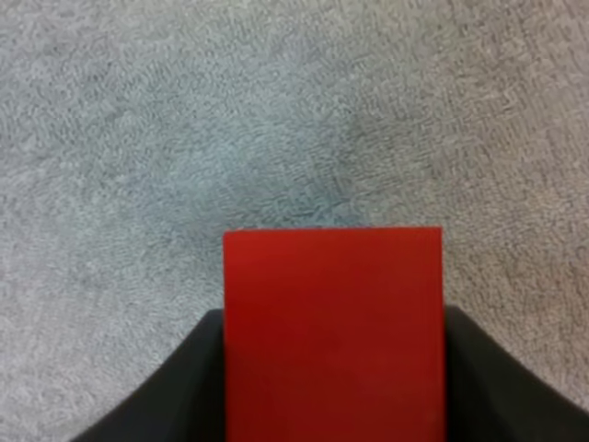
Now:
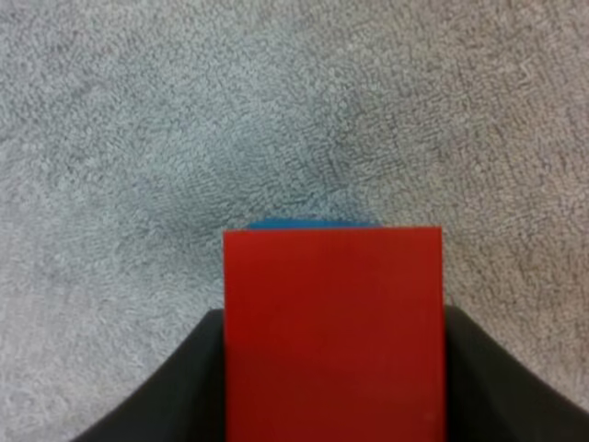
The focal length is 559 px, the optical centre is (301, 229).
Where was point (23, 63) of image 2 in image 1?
[63, 91]
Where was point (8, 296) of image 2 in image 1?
[43, 300]
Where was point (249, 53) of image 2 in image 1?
[263, 83]
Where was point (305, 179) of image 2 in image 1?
[311, 193]
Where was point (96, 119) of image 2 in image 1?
[126, 140]
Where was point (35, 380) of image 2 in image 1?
[65, 378]
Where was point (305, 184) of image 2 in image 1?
[311, 198]
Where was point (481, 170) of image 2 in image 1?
[470, 186]
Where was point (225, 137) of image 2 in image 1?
[241, 156]
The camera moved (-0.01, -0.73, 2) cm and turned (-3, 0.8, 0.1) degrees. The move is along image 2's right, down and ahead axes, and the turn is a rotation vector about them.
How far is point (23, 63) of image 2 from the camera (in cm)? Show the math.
Same point in image 1: (63, 91)
Lens distortion: small
Without the rotation = (63, 91) rotated by (3, -0.8, -0.1) degrees = (50, 59)
Parallax in x = 50 - 23 = 27 px
Pixels from centre = 50 - 301 = -251 px
Depth = (focal length * move right - pixels from centre * move ahead) / parallax = (559 * (-0.01) - (-251) * 2) / 27 = (-5.59 - (-502)) / 27 = 496.41 / 27 = 18.4 cm
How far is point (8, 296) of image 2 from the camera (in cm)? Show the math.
Same point in image 1: (43, 300)
Lens distortion: small
Without the rotation = (43, 300) rotated by (3, -0.8, -0.1) degrees = (35, 271)
Parallax in x = 35 - 8 = 27 px
Pixels from centre = 35 - 301 = -266 px
Depth = (focal length * move right - pixels from centre * move ahead) / parallax = (559 * (-0.01) - (-266) * 2) / 27 = (-5.59 - (-532)) / 27 = 526.41 / 27 = 19.5 cm
